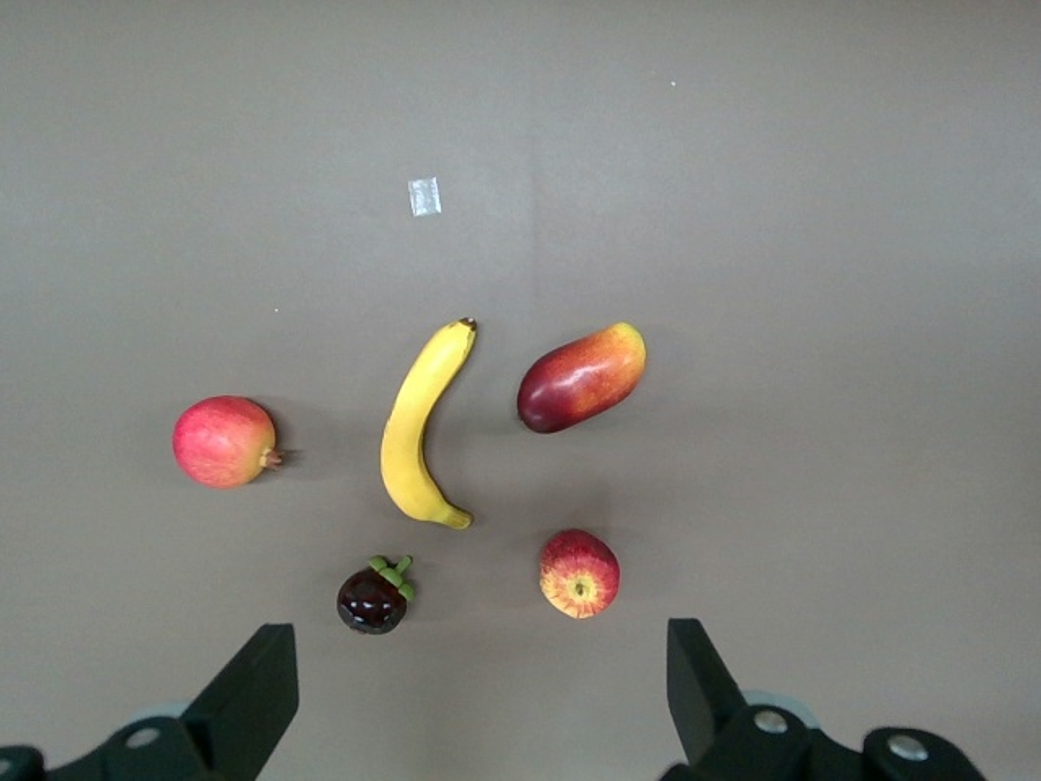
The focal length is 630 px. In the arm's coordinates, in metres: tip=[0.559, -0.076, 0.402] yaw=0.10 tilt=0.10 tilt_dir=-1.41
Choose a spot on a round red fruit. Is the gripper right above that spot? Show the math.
Round red fruit: pixel (225, 441)
Where the gripper would land: (511, 382)
Gap right in the image ≈ -0.230 m
Gap up in the image ≈ -0.033 m
Image right, in the arm's axes = (cos(yaw), sin(yaw)) = (cos(0.10), sin(0.10)) = (0.995, 0.100)
Image up, in the arm's axes = (-sin(yaw), cos(yaw)) = (-0.100, 0.995)
Move = gap right * image right + gap up * image up = -0.230 * (0.995, 0.100) + (-0.033) * (-0.100, 0.995) = (-0.226, -0.056) m
Goal = tip + move = (0.559, -0.076) + (-0.226, -0.056) = (0.333, -0.132) m
Length of the move = sqrt((-0.226)^2 + (-0.056)^2) = 0.233 m
Lined up (within 0.02 m)? 0.233 >= 0.02, so no
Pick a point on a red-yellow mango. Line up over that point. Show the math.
Red-yellow mango: pixel (583, 375)
Where the gripper would land: (511, 382)
Gap right in the image ≈ 0.059 m
Gap up in the image ≈ 0.014 m
Image right, in the arm's axes = (cos(yaw), sin(yaw)) = (cos(0.10), sin(0.10)) = (0.995, 0.100)
Image up, in the arm's axes = (-sin(yaw), cos(yaw)) = (-0.100, 0.995)
Move = gap right * image right + gap up * image up = 0.059 * (0.995, 0.100) + 0.014 * (-0.100, 0.995) = (0.057, 0.020) m
Goal = tip + move = (0.559, -0.076) + (0.057, 0.020) = (0.616, -0.056) m
Length of the move = sqrt(0.057^2 + 0.020^2) = 0.060 m
Lined up before moving (within 0.02 m)? 0.060 >= 0.02, so no
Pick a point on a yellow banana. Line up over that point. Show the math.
Yellow banana: pixel (417, 425)
Where the gripper would land: (511, 382)
Gap right in the image ≈ -0.081 m
Gap up in the image ≈ -0.031 m
Image right, in the arm's axes = (cos(yaw), sin(yaw)) = (cos(0.10), sin(0.10)) = (0.995, 0.100)
Image up, in the arm's axes = (-sin(yaw), cos(yaw)) = (-0.100, 0.995)
Move = gap right * image right + gap up * image up = -0.081 * (0.995, 0.100) + (-0.031) * (-0.100, 0.995) = (-0.077, -0.039) m
Goal = tip + move = (0.559, -0.076) + (-0.077, -0.039) = (0.482, -0.115) m
Length of the move = sqrt((-0.077)^2 + (-0.039)^2) = 0.086 m
Lined up before moving (within 0.02 m)? 0.086 >= 0.02, so no
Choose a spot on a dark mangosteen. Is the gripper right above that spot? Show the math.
Dark mangosteen: pixel (376, 599)
Where the gripper would land: (511, 382)
Gap right in the image ≈ -0.120 m
Gap up in the image ≈ -0.181 m
Image right, in the arm's axes = (cos(yaw), sin(yaw)) = (cos(0.10), sin(0.10)) = (0.995, 0.100)
Image up, in the arm's axes = (-sin(yaw), cos(yaw)) = (-0.100, 0.995)
Move = gap right * image right + gap up * image up = -0.120 * (0.995, 0.100) + (-0.181) * (-0.100, 0.995) = (-0.101, -0.192) m
Goal = tip + move = (0.559, -0.076) + (-0.101, -0.192) = (0.458, -0.268) m
Length of the move = sqrt((-0.101)^2 + (-0.192)^2) = 0.217 m
Lined up (within 0.02 m)? 0.217 >= 0.02, so no
